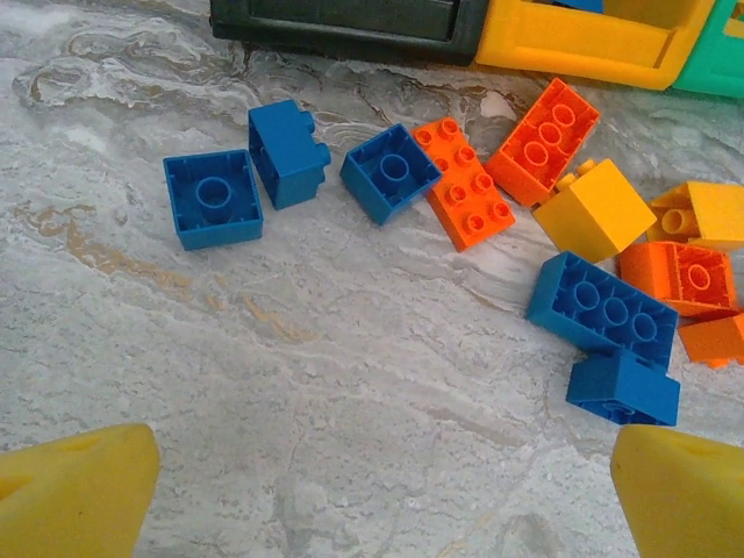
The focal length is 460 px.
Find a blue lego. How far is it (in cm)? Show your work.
Pixel: (388, 171)
Edges: (356, 196), (419, 146)
Size in pixels = √((419 − 356)² + (196 − 146)²) = 80 px
True size ≈ 3.6 cm
Depth = focal length × true size ÷ size in pixels = 460 × 3.6 ÷ 80 = 20.7 cm
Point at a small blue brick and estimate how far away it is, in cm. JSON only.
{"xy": [613, 386], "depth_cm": 18.6}
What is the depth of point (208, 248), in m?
0.190
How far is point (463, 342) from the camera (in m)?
0.207
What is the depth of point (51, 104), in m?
0.190
